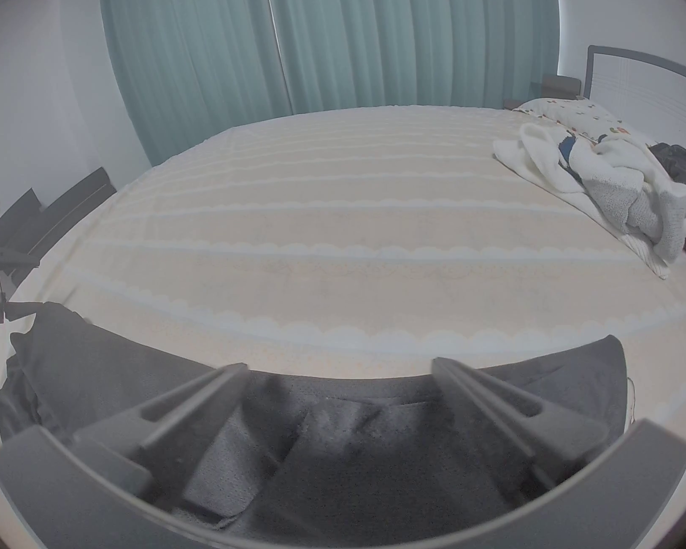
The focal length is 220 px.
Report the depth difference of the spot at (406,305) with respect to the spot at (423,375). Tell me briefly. The spot at (406,305) is farther from the camera than the spot at (423,375) by 3.2 cm.
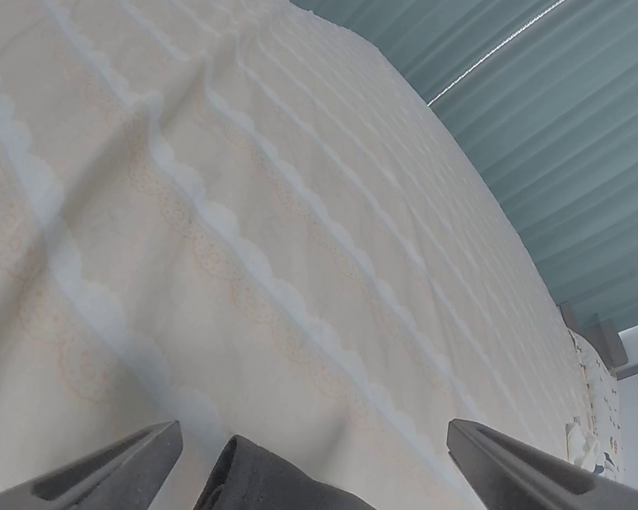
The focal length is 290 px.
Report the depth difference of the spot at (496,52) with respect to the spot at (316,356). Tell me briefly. The spot at (496,52) is farther from the camera than the spot at (316,356) by 85.6 cm.
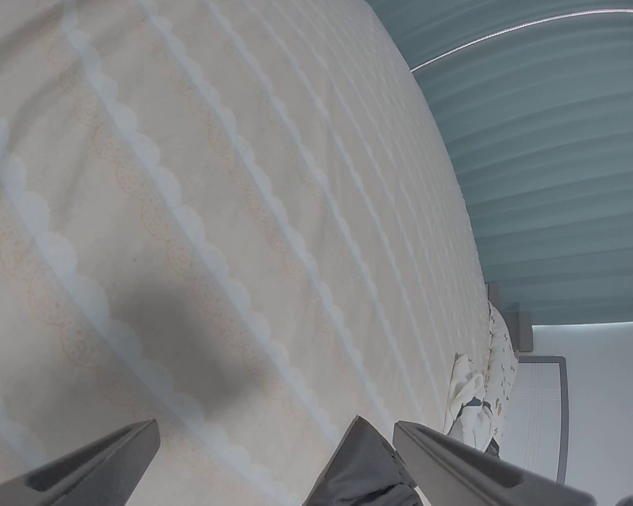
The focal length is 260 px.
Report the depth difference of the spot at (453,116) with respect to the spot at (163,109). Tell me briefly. The spot at (453,116) is farther from the camera than the spot at (163,109) by 107.0 cm.
